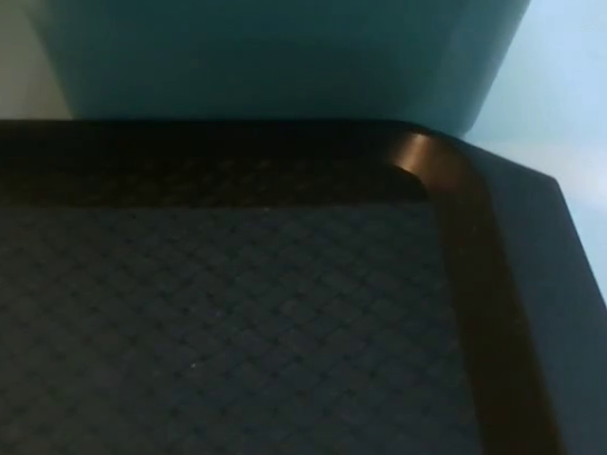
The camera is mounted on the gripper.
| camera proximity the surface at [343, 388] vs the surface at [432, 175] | The surface at [343, 388] |
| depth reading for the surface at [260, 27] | 14.5 inches |
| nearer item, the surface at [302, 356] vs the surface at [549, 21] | The surface at [302, 356] |
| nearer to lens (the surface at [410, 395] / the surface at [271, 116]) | The surface at [410, 395] |
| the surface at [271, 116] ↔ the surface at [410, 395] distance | 5.9 inches |
